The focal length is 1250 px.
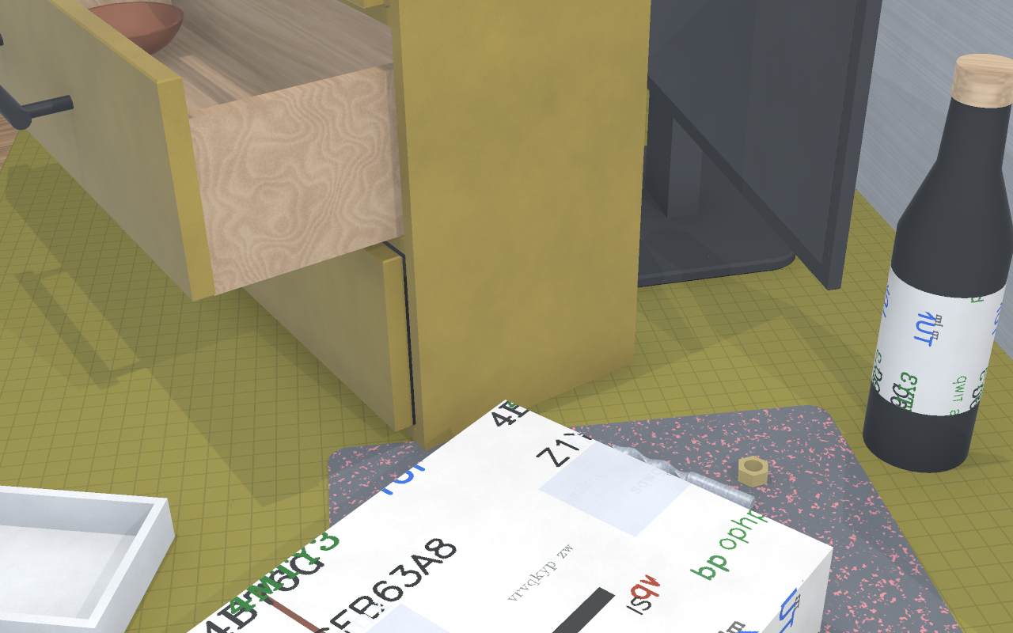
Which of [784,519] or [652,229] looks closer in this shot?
[784,519]

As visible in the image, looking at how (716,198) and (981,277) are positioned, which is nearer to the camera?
(981,277)

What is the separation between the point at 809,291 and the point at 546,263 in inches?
9.88

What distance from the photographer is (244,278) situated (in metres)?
0.627

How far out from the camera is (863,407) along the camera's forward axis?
2.515ft

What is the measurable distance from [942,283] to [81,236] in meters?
0.644

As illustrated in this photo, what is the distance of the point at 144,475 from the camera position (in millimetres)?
719

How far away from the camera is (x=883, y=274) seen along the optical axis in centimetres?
90.7

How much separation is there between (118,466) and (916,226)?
1.522 feet

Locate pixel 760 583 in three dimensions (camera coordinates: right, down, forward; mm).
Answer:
(111, 117, 549)

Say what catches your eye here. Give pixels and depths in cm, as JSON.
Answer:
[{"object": "monitor", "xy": [759, 130], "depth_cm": 74.5}, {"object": "nut", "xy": [753, 471], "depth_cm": 69.8}]

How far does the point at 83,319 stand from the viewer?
34.15 inches

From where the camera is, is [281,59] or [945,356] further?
[281,59]

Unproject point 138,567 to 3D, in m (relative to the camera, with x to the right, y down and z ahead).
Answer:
(-0.184, 0.125, 0.626)

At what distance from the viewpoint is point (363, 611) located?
53.8 centimetres

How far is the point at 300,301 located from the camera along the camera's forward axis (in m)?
0.792

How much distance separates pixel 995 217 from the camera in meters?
0.637

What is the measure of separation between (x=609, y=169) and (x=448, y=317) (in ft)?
0.418
